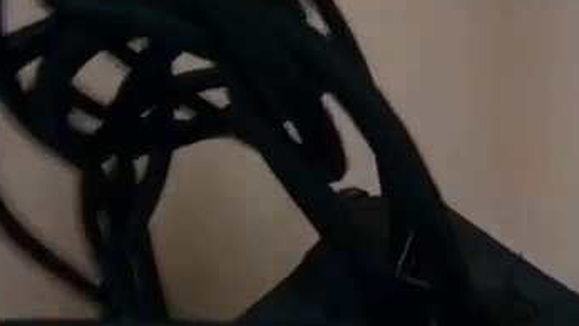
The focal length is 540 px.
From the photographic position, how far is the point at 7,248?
141 mm

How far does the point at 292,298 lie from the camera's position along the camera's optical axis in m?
0.07

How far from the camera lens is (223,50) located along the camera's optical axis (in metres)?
0.07

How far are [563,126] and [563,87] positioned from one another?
0.047ft

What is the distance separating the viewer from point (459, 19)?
17.7 cm

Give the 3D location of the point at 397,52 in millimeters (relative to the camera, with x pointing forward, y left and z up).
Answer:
(170, -35, 36)

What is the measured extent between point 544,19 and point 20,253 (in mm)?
178

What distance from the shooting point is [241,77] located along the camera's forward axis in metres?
0.07

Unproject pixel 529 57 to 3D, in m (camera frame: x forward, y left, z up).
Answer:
(0.181, -0.085, 0.037)

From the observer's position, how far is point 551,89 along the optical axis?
0.18 metres

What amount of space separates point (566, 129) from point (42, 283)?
166 millimetres

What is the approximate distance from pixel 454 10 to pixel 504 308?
0.14 meters

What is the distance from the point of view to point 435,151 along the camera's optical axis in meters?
0.17

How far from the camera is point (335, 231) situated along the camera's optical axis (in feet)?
0.25

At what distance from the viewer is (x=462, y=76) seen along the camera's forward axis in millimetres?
174

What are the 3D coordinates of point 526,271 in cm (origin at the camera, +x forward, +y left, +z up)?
(7.0, -3.2, -1.5)

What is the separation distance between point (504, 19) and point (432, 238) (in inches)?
5.40
